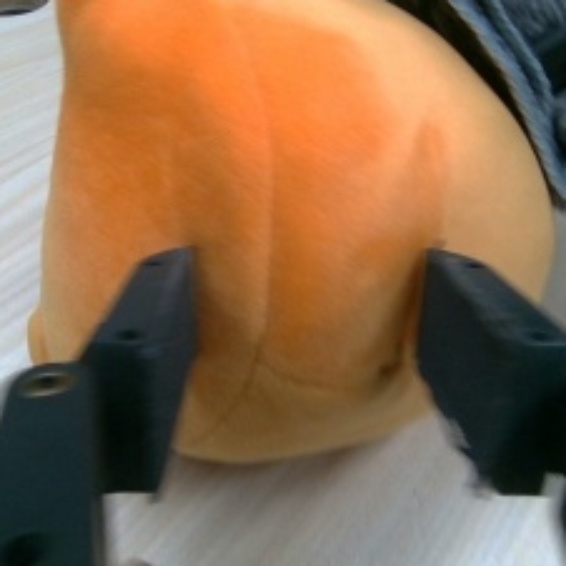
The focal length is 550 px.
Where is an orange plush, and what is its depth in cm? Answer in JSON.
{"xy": [281, 191], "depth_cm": 11.3}
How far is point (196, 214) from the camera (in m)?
0.099
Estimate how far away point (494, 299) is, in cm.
8.3
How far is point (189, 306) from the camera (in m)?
0.095
